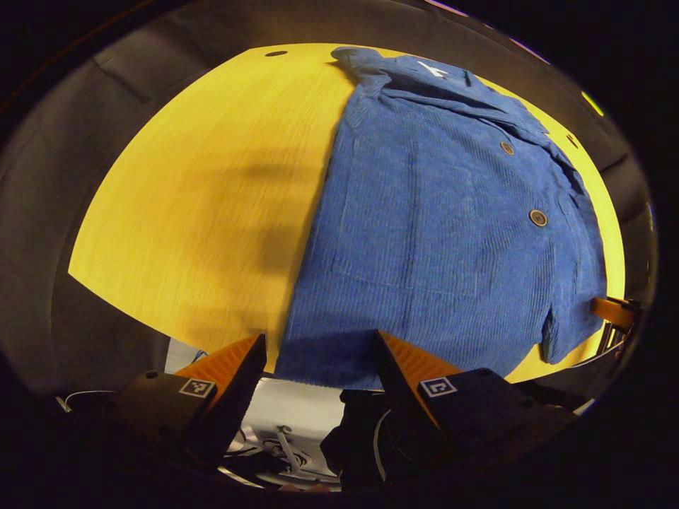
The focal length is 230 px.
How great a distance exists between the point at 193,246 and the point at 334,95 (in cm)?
25.2

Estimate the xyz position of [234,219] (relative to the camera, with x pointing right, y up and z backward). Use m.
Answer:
(-0.085, 0.033, -0.169)

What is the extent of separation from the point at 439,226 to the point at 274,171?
0.146 metres

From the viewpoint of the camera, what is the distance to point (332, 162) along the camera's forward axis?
0.174 metres

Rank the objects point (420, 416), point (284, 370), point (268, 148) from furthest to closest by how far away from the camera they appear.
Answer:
point (268, 148)
point (284, 370)
point (420, 416)

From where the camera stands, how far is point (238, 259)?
161 mm

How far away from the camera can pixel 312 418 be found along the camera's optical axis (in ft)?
2.420

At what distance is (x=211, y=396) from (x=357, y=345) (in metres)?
0.102

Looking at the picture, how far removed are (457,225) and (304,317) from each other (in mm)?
139

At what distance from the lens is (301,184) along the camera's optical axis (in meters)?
0.176

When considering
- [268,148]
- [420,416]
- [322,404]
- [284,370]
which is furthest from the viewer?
[322,404]

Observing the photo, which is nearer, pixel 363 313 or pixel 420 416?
pixel 420 416

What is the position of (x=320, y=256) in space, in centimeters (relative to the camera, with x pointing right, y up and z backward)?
(-1.3, -0.2, -15.4)

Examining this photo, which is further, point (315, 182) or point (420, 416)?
point (315, 182)

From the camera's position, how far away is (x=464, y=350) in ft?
0.447

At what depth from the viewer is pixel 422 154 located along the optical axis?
17.7 cm

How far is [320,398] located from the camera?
76.0 cm

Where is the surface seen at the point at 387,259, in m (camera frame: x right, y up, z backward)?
(0.034, -0.003, -0.155)

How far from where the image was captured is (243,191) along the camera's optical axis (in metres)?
0.176

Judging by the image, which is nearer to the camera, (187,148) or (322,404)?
(187,148)

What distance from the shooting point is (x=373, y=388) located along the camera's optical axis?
137 millimetres

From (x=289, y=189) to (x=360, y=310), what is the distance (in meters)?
0.120

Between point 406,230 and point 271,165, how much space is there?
0.132 meters
